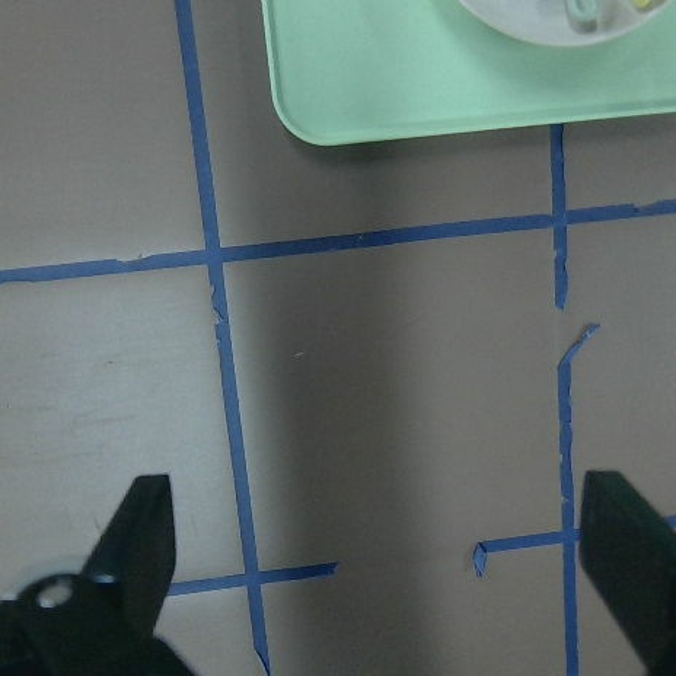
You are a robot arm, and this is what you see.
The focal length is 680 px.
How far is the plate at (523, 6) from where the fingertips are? 387 millimetres
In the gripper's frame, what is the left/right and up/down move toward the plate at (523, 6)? right 108 millimetres / up 181 millimetres
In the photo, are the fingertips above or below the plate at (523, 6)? below
